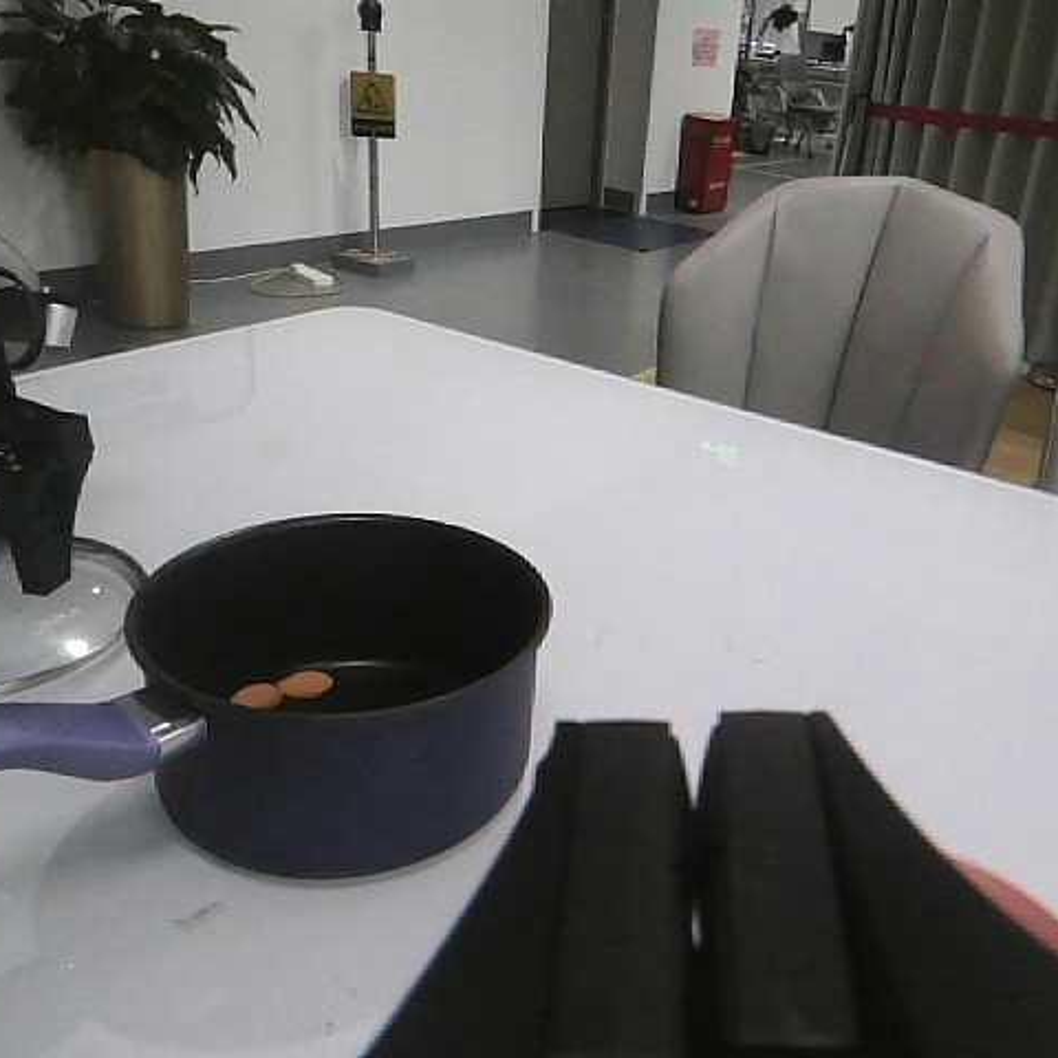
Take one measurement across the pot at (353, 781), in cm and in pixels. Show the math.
Actual size: about 15.8 cm
Opposite edges: (227, 859), (283, 520)
Apparent size = sqrt((283 - 227)^2 + (859 - 520)^2) = 344 px
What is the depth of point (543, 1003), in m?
0.083
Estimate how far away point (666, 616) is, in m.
0.656
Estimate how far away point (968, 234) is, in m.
1.371
